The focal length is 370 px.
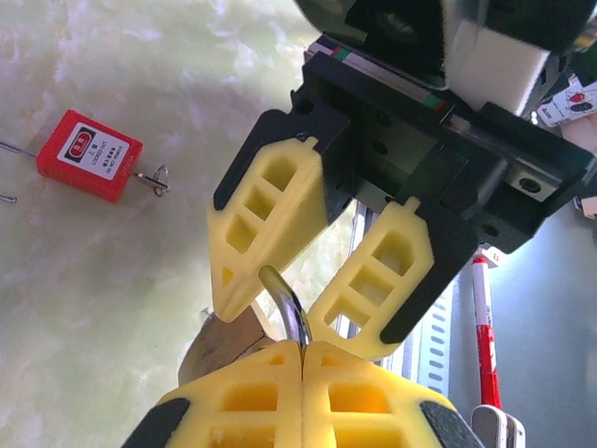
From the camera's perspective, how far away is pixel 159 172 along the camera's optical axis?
251mm

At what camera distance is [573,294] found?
496 millimetres

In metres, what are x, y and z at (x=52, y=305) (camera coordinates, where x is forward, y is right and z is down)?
(0.199, -0.135, 0.045)

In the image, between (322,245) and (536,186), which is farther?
(322,245)

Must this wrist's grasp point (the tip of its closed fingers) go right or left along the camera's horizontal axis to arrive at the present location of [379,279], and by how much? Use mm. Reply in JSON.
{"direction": "right", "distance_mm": 22}

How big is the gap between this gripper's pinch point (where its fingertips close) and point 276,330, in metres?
0.175

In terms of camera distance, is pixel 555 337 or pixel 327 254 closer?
pixel 327 254

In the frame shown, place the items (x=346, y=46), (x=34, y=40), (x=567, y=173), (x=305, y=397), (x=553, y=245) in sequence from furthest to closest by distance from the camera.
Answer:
(x=553, y=245) > (x=34, y=40) > (x=346, y=46) > (x=567, y=173) > (x=305, y=397)

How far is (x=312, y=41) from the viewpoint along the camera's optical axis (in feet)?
1.213

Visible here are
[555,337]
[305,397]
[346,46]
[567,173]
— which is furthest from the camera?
[555,337]

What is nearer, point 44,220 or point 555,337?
point 44,220

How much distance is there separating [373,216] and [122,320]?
8.91 inches

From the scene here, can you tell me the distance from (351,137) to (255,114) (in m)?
0.199

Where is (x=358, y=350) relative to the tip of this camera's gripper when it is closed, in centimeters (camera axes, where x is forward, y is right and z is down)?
(0.6, 1.6, 0.5)

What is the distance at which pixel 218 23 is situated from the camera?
31.6 centimetres

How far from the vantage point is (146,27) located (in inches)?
10.94

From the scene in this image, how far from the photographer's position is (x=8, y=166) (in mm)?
207

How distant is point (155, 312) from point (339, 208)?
5.42 inches

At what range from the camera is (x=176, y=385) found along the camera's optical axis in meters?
0.219

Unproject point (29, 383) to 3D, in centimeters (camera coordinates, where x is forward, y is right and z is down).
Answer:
(18.5, -13.7, 8.1)

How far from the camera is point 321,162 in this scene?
0.118 m

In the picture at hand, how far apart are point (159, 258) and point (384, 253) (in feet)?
0.562

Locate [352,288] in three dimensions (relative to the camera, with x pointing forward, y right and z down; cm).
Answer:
(10.5, 1.5, 1.9)

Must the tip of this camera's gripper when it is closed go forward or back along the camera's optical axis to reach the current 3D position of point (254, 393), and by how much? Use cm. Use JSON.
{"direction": "back", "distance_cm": 2.3}

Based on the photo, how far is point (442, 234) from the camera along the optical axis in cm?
9.9

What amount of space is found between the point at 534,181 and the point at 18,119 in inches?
10.43

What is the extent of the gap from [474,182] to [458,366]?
0.998 feet
